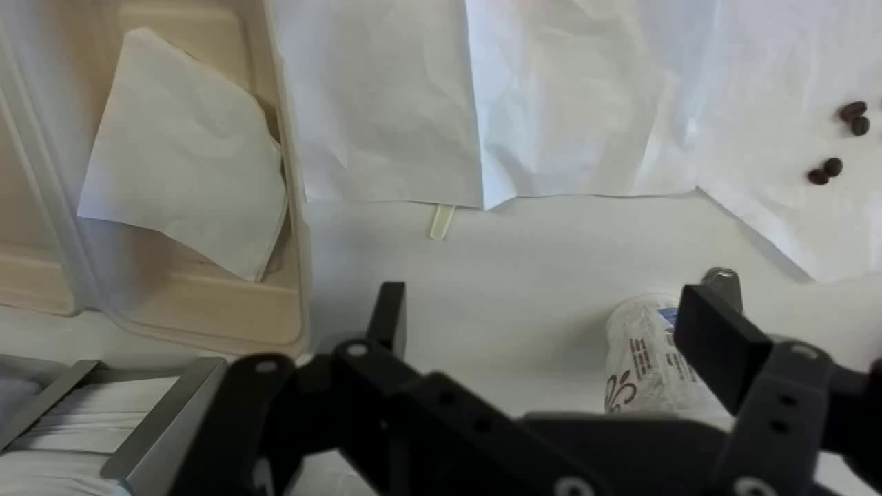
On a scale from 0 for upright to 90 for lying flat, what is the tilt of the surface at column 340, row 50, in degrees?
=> 88
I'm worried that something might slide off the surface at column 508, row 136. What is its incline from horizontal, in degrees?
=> 20
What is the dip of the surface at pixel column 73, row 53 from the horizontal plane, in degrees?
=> 71
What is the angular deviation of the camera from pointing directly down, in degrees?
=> 30
